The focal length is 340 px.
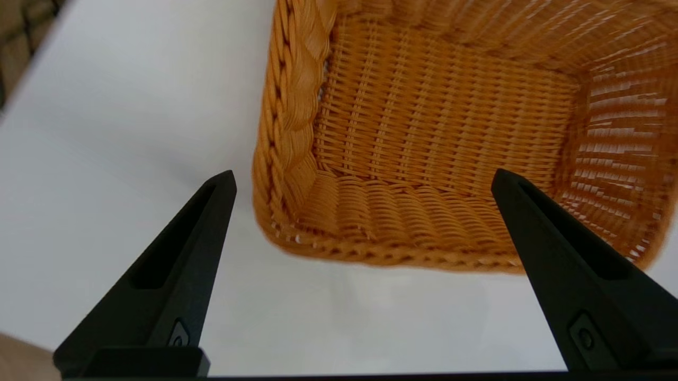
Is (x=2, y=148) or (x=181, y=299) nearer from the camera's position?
(x=181, y=299)

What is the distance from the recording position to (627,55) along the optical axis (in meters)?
0.25

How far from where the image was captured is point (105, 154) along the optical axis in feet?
0.79

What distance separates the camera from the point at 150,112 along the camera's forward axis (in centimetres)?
24.3

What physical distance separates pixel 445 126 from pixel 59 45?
27.9cm

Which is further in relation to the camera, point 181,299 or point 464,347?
point 464,347

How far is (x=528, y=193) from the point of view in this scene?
10.7 cm

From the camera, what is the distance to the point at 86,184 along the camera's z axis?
0.795 feet

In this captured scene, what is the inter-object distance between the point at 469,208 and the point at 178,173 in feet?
0.74

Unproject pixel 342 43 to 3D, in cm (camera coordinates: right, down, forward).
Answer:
(-0.1, -11.2, 25.1)

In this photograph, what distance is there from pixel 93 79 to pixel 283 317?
0.753 ft

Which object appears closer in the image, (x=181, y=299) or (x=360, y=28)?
(x=181, y=299)

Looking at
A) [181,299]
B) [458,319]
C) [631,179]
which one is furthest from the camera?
[458,319]

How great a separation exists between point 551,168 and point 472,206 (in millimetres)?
90

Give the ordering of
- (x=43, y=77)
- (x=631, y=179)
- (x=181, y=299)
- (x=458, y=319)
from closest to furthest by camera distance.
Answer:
1. (x=181, y=299)
2. (x=43, y=77)
3. (x=631, y=179)
4. (x=458, y=319)

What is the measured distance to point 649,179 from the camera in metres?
0.25

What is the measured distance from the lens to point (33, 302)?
249 mm

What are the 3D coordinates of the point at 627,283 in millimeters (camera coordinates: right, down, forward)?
(61, 19, 73)

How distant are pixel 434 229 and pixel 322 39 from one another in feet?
0.50

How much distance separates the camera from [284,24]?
0.17m

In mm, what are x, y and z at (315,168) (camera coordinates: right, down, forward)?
(-22, -21, 264)

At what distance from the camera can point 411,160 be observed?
27.8cm

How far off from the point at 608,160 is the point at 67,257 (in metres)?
0.42
